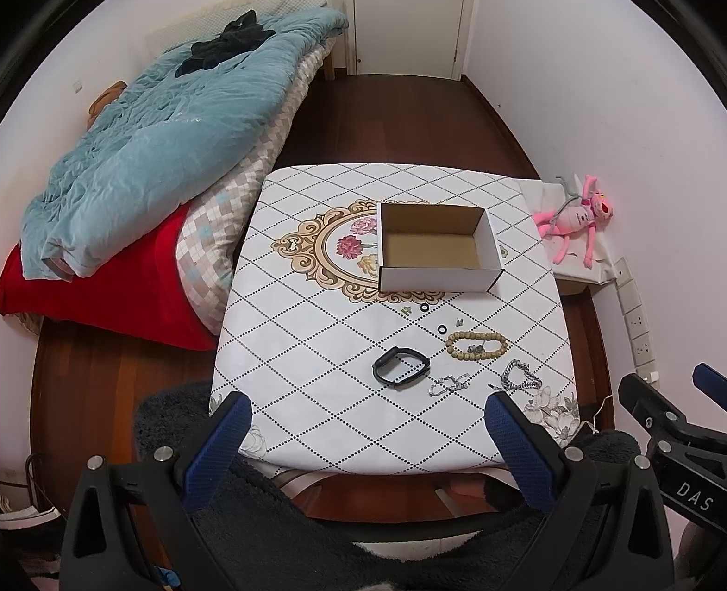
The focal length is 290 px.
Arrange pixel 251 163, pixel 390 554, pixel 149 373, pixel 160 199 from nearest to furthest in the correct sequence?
1. pixel 390 554
2. pixel 160 199
3. pixel 251 163
4. pixel 149 373

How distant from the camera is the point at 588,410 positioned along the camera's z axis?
2.305 ft

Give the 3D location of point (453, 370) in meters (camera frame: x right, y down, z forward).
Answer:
(0.127, 0.105, 0.379)

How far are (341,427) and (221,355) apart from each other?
0.693ft

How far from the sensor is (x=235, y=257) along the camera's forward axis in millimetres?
535

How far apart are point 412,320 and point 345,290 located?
0.11m

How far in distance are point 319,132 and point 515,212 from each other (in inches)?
49.72

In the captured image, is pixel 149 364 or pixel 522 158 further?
pixel 522 158

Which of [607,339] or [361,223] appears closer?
[361,223]

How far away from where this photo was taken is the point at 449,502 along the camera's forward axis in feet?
1.75

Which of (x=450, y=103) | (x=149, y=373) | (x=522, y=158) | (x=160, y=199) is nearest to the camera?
(x=160, y=199)

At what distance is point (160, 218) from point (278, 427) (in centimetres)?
43.0

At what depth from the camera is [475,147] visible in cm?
133.1

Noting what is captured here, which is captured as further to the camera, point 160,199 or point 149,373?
point 149,373

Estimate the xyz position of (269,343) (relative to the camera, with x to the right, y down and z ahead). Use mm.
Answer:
(-140, 70, 401)

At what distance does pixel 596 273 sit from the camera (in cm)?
73.3

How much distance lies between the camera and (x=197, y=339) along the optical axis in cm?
56.3

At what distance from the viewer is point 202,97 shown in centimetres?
49.7

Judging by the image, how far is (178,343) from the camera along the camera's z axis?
1.982ft

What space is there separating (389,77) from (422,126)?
2.980 ft

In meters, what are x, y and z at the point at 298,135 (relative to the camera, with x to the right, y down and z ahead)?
(-0.360, -0.889, 1.374)

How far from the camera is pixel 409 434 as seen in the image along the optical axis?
1.121 feet

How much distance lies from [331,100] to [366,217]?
1610 mm
